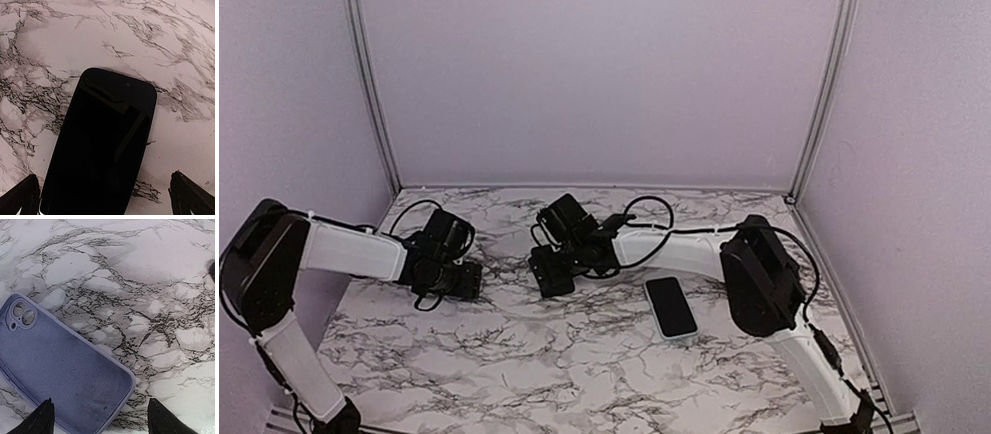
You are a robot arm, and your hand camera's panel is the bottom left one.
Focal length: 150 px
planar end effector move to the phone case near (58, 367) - 3.7 centimeters left, 0.4 centimeters up
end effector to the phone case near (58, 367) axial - 3.9 centimeters
